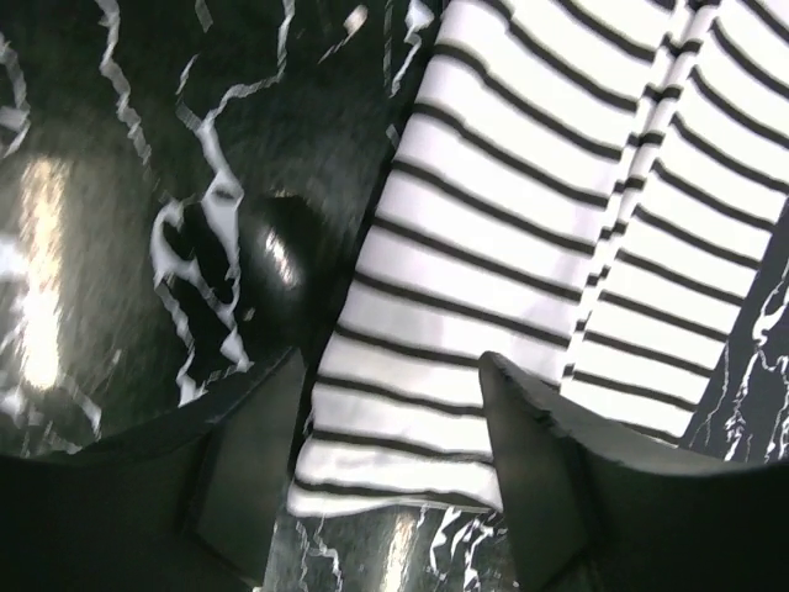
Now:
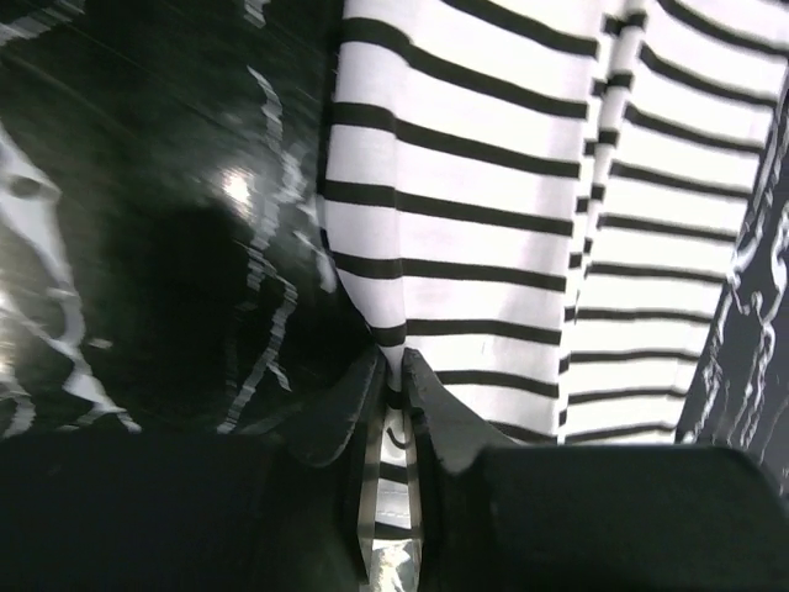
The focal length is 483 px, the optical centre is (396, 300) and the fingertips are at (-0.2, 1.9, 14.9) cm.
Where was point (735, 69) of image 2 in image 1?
[755, 154]
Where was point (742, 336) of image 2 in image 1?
[767, 394]
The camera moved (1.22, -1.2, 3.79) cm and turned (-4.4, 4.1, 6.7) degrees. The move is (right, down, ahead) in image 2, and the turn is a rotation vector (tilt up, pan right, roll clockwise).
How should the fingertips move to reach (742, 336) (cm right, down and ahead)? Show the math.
Same point in image 1: (767, 394)
Lens distortion: small
Without the rotation = (767, 394) rotated by (4.4, -4.1, -6.7) degrees = (718, 313)
Disparity in x = 718 − 742 = -24 px
Pixels from centre = 718 − 396 = 322 px
Depth = (focal length × move right − pixels from centre × move ahead) / disparity = (483 × 1.22 − 322 × 3.79) / (-24) = (589.26 − 1220.38) / (-24) = -631.12 / (-24) = 26.3 cm
Right of the camera ≈ 19.2 cm
Down from the camera ≈ 2.0 cm
Offset = (right, down, depth) − fingertips = (19.2, 2.0, 26.3) − (-0.2, 1.9, 14.9) = (19.4, 0.1, 11.4) cm
Between the fingers? no
